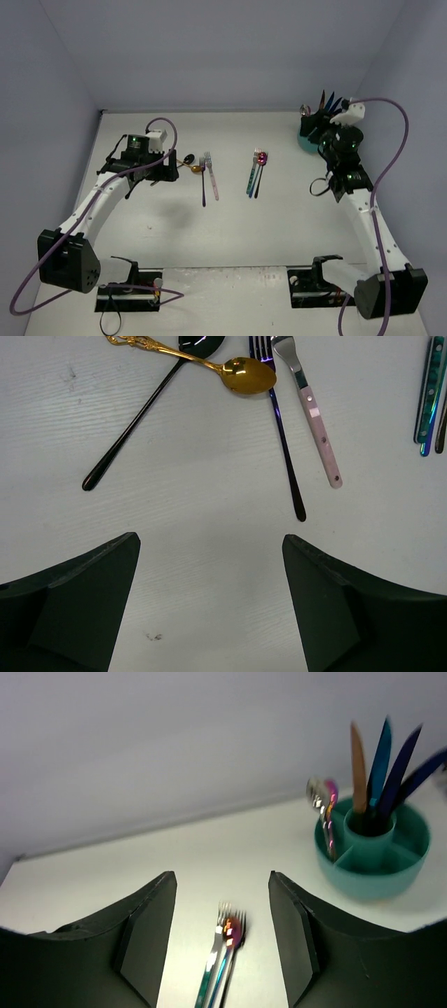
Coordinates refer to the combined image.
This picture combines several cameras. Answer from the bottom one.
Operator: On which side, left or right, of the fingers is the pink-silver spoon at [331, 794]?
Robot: Right
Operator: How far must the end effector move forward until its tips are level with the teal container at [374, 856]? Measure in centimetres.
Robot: 14.8 centimeters
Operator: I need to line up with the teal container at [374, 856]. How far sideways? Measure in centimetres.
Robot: Right 20.8 centimeters
